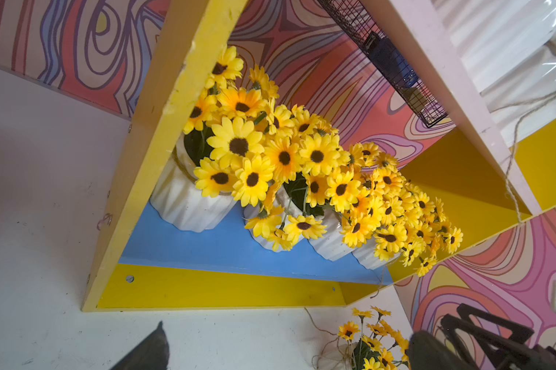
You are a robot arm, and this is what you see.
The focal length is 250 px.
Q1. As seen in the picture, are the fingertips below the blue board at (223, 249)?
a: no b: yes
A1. b

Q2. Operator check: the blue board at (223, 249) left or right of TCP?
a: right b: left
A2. b

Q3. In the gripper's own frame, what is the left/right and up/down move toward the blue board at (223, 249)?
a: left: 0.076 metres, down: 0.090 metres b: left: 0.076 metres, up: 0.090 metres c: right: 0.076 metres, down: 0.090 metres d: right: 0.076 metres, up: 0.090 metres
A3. a

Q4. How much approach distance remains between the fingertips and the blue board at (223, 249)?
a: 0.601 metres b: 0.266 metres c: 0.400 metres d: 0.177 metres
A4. d

